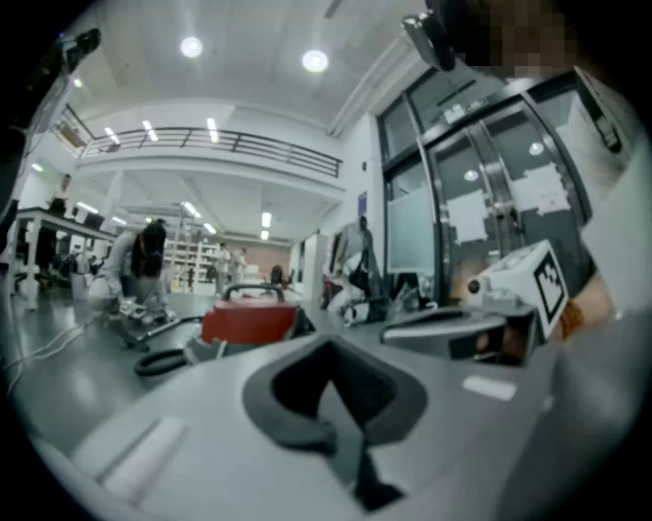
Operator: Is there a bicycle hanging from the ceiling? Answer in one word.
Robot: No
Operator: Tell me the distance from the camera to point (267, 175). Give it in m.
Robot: 2.7 meters
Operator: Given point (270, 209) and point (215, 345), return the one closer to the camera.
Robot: point (215, 345)
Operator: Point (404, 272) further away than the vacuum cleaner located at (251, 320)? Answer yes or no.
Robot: yes
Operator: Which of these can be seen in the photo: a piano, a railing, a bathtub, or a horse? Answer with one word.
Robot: Railing
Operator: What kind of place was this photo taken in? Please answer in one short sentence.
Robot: It was taken in a large indoor workspace with a high ceiling and an upper-level balcony.
